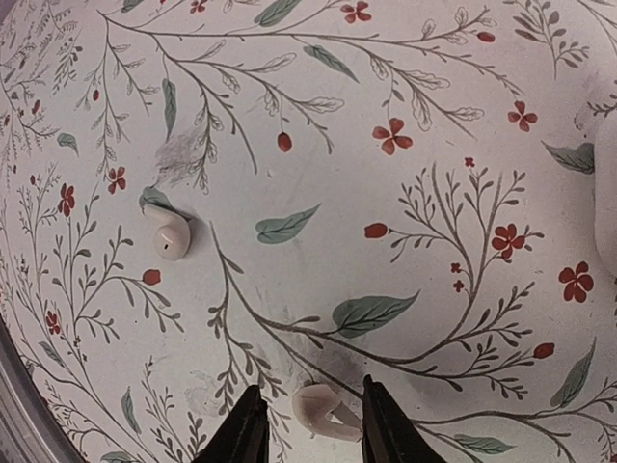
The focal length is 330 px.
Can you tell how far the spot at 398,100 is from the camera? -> The distance between the lens and the spot at 398,100 is 11.7cm.
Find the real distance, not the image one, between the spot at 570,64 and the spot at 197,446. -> The distance of the spot at 570,64 from the spot at 197,446 is about 24.6cm.
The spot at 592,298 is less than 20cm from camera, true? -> Yep.
